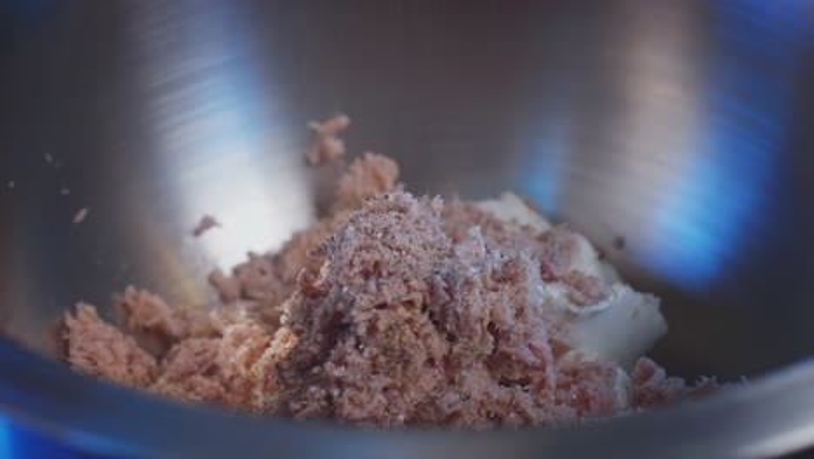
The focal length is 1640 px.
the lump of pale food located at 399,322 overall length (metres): 0.120
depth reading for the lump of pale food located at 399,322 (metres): 0.311
